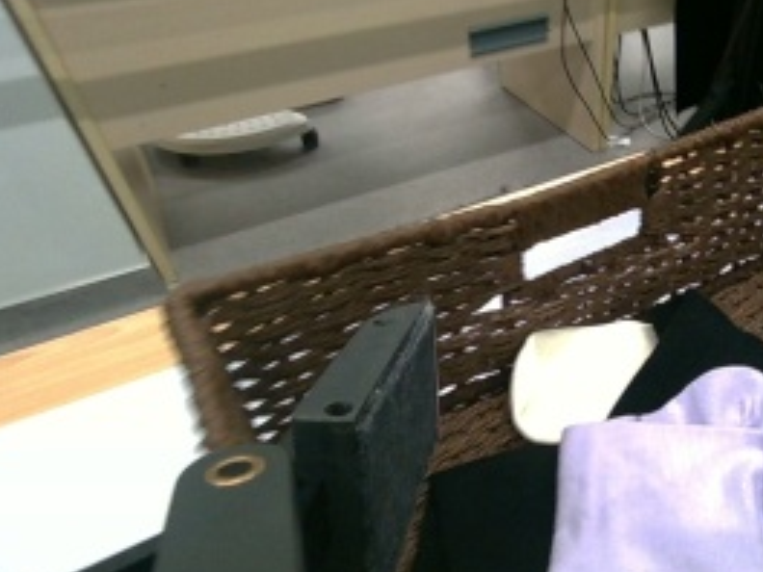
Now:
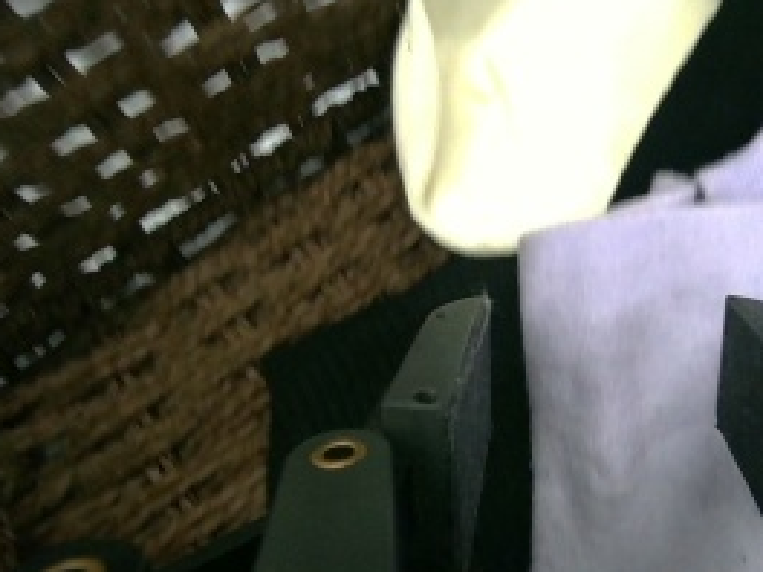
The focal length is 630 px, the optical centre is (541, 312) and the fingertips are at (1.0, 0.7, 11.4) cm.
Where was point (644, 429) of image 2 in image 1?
[607, 504]
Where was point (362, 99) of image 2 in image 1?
[491, 379]
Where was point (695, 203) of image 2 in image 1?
[636, 421]
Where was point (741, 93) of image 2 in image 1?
[659, 388]
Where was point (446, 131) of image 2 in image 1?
[534, 391]
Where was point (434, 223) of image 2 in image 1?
[524, 428]
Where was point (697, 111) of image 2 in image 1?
[642, 392]
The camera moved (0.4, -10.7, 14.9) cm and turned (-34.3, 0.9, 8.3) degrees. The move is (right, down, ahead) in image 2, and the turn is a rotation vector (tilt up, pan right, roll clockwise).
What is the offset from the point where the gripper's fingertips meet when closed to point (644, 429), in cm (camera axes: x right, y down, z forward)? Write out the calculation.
Match in image 1: (607, 504)
Lens distortion: small
With the camera's turn undone = (607, 504) rotated by (34.3, -0.9, -8.3) degrees = (596, 105)
Parallax in y = 105 - 429 = -324 px
Pixels from centre = 105 - 312 = -207 px
Depth = (focal length * move down - pixels from centre * move ahead) / parallax = (630 * (-10.7) - (-207) * 14.9) / (-324) = (-6741 - (-3084.3)) / (-324) = -3656.7 / (-324) = 11.3 cm
Right of the camera = (x - centre x) * depth / focal length = (644 - 541) * 11.3 / 630 = 1.8 cm
Down from the camera = (y - centre y) * depth / focal length = (429 - 312) * 11.3 / 630 = 2.1 cm
Offset = (right, down, depth) - fingertips = (1.8, 2.1, 11.3) - (1.0, 0.7, 11.4) = (0.8, 1.4, -0.1) cm
Would the fingertips close on that exact spot? maybe
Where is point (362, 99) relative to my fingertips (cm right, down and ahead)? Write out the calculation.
Match in image 1: (491, 379)
Lens distortion: small
With the camera's turn undone = (491, 379) rotated by (34.3, -0.9, -8.3) degrees = (455, -16)
Parallax in y = -16 - 99 = -115 px
Pixels from centre = -16 - 312 = -328 px
Depth = (focal length * move down - pixels from centre * move ahead) / parallax = (630 * (-10.7) - (-328) * 14.9) / (-115) = (-6741 - (-4887.2)) / (-115) = -1853.8 / (-115) = 16.1 cm
Right of the camera = (x - centre x) * depth / focal length = (362 - 541) * 16.1 / 630 = -4.6 cm
Down from the camera = (y - centre y) * depth / focal length = (99 - 312) * 16.1 / 630 = -5.4 cm
Offset = (right, down, depth) - fingertips = (-4.6, -5.4, 16.1) - (1.0, 0.7, 11.4) = (-5.6, -6.1, 4.7) cm
Would the fingertips close on that exact spot? no
